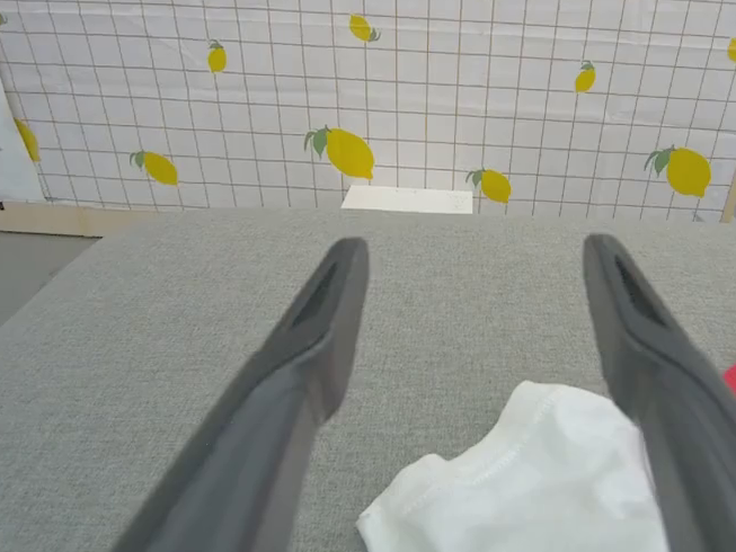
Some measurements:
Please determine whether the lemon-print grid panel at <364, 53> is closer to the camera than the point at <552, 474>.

no

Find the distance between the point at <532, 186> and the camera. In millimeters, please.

around 869 millimetres

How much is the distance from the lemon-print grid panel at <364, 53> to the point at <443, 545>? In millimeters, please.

around 731 millimetres

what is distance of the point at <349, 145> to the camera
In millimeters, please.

around 884 millimetres

